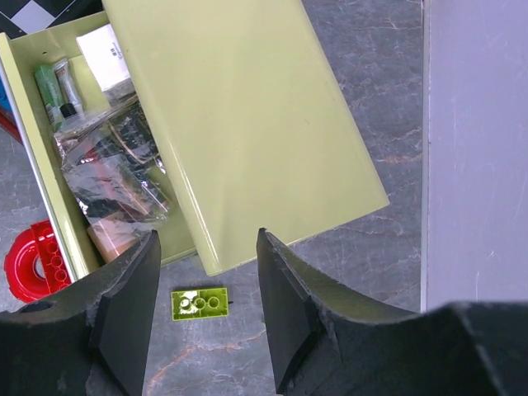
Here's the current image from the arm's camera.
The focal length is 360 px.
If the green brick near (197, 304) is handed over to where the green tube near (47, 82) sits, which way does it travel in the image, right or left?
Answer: left
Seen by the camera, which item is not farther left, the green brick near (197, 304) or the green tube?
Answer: the green brick
